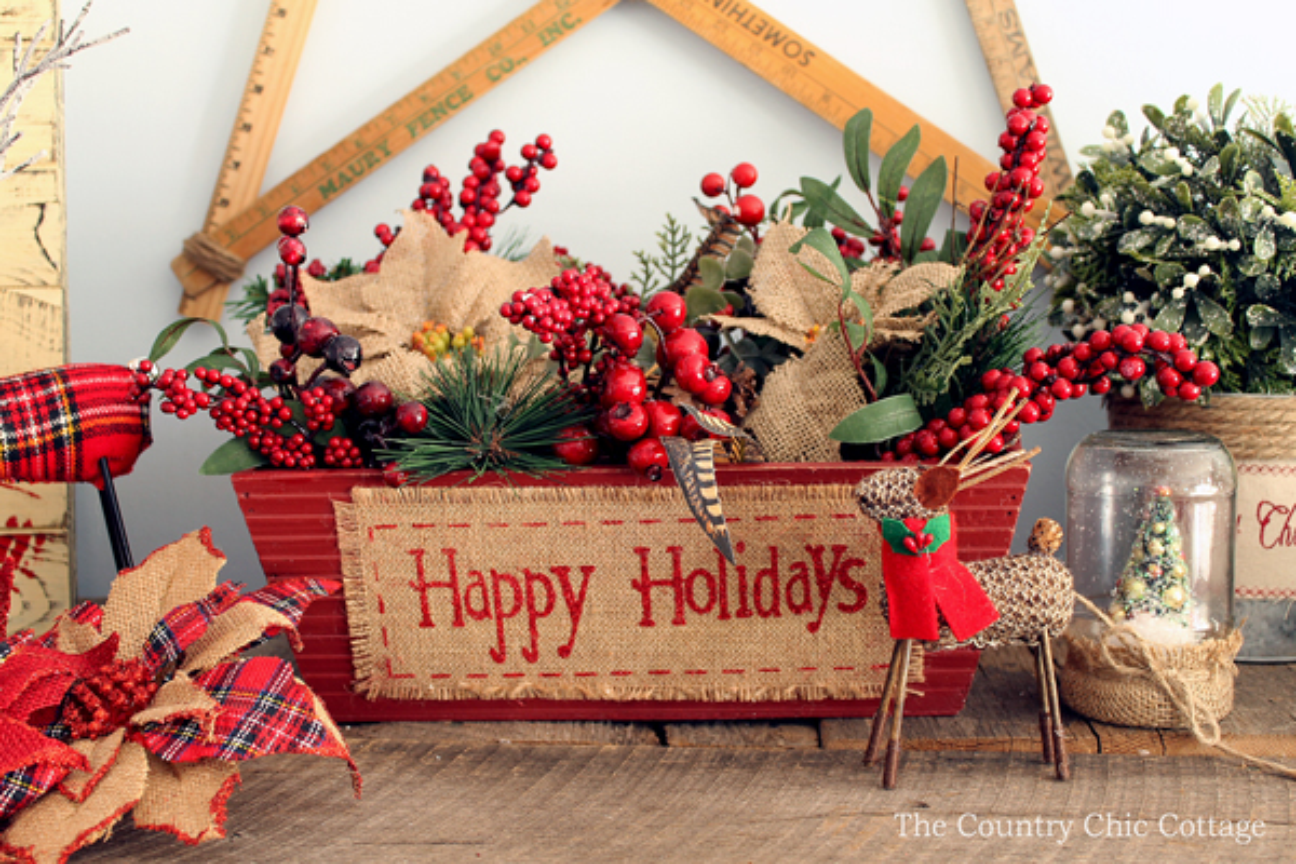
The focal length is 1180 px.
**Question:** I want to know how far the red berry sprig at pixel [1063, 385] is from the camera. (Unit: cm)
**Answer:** 49 cm

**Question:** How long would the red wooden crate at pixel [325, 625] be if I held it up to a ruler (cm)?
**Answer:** 35 cm

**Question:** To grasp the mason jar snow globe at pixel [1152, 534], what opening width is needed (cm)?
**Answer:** 8 cm

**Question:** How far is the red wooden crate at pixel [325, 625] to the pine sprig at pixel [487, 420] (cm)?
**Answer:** 13 cm

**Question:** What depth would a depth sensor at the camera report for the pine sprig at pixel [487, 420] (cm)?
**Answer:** 55 cm

